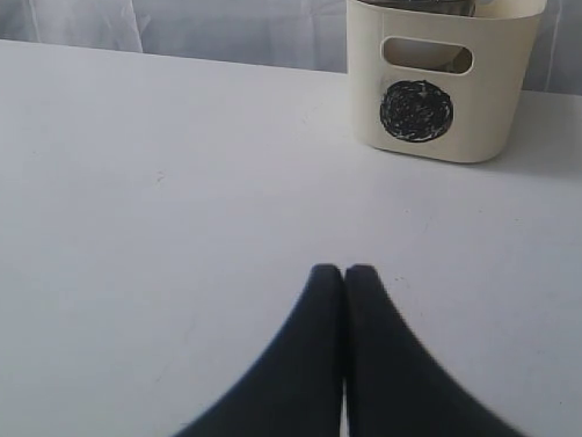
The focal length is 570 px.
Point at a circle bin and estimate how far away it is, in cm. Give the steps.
Pixel: (434, 78)
Opposite edges: (347, 49), (526, 65)
Apparent size = √((526 − 347)² + (65 − 49)²) = 180 px
Real size ≈ 15.4 cm
Depth = focal length × real size ÷ apparent size = 570 × 15.4 ÷ 180 = 48.8 cm
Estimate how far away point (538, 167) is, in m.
0.538
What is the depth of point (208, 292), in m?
0.375
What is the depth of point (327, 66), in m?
0.805
